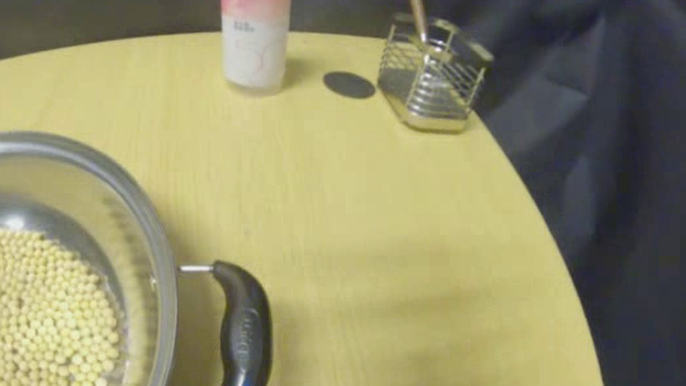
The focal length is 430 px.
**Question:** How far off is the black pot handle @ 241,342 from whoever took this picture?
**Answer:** about 0.148 m

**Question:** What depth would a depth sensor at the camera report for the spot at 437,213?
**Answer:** about 0.326 m

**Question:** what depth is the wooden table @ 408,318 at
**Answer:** about 0.251 m

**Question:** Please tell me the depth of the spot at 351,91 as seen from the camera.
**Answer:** about 0.430 m

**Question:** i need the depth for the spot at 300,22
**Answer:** about 0.517 m

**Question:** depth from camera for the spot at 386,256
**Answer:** about 0.282 m

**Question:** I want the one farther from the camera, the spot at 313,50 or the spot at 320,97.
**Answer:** the spot at 313,50

